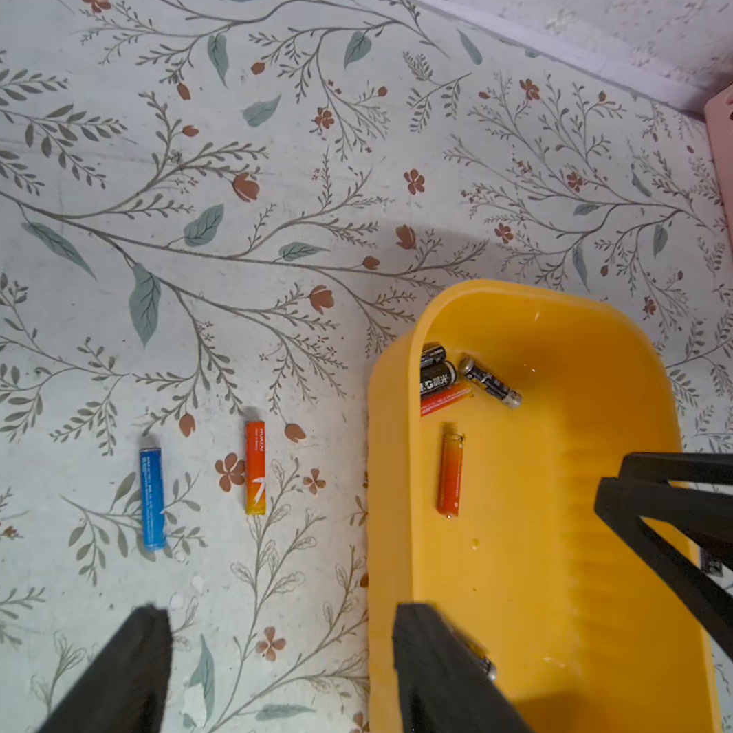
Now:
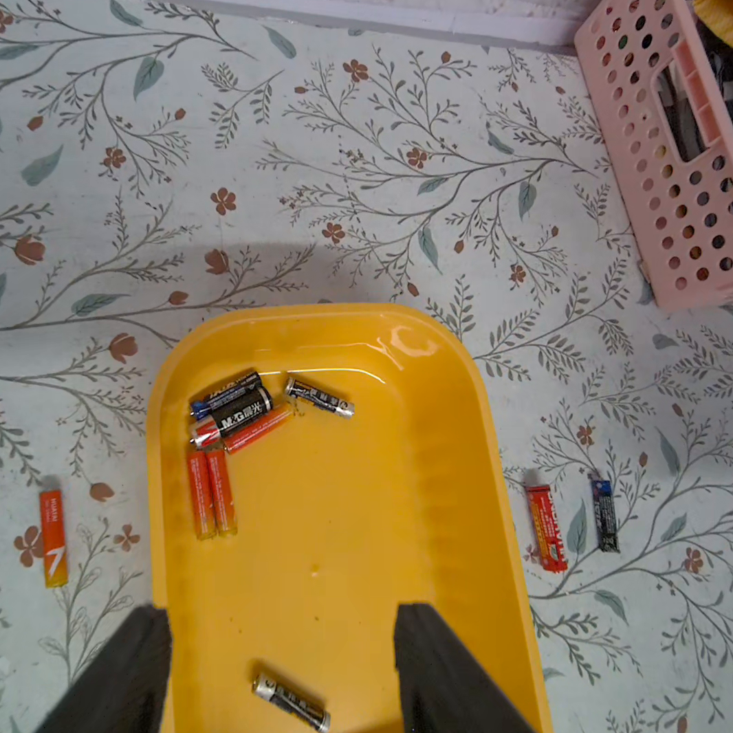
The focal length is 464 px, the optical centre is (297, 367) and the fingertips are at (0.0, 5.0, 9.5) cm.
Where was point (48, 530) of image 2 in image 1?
[254, 458]
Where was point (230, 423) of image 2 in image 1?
[423, 388]
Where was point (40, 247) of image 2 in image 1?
[255, 186]
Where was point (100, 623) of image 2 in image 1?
[286, 558]
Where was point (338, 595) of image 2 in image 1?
[492, 570]
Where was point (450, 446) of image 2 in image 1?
[603, 450]
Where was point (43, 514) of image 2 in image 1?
[249, 442]
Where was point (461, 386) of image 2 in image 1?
[648, 395]
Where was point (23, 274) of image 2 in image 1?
[238, 209]
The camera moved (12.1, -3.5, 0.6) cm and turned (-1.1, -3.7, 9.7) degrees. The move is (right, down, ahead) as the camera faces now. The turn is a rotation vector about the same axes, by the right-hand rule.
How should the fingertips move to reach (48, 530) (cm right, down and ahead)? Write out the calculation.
Match in image 1: (254, 458)
Lens distortion: small
With the camera's turn undone = (254, 458) rotated by (1.1, 3.7, -9.7) degrees = (299, 452)
Parallax in x = 299 - 48 = 251 px
Pixels from centre = 299 - 297 = 2 px
Depth = (focal length * move right - pixels from centre * move ahead) / parallax = (464 * 12.1 - 2 * 0.6) / 251 = (5614.4 - 1.2) / 251 = 5613.2 / 251 = 22.4 cm
Right of the camera ≈ -12.0 cm
Down from the camera ≈ 7.4 cm
Offset = (right, down, depth) - fingertips = (-12.0, 7.4, 22.4) - (0.0, 5.0, 9.5) = (-12.0, 2.4, 12.9) cm
If I closed now, would that point be between the fingertips? no
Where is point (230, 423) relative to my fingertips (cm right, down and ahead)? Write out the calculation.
Match in image 1: (423, 388)
Lens distortion: small
With the camera's turn undone = (423, 388) rotated by (1.1, 3.7, -9.7) degrees = (457, 355)
Parallax in x = 457 - 230 = 227 px
Pixels from centre = 457 - 297 = 160 px
Depth = (focal length * move right - pixels from centre * move ahead) / parallax = (464 * 12.1 - 160 * 0.6) / 227 = (5614.4 - 96) / 227 = 5518.4 / 227 = 24.3 cm
Right of the camera ≈ -3.5 cm
Down from the camera ≈ 2.7 cm
Offset = (right, down, depth) - fingertips = (-3.5, 2.7, 24.3) - (0.0, 5.0, 9.5) = (-3.5, -2.3, 14.8) cm
If I closed now, would that point be between the fingertips? no
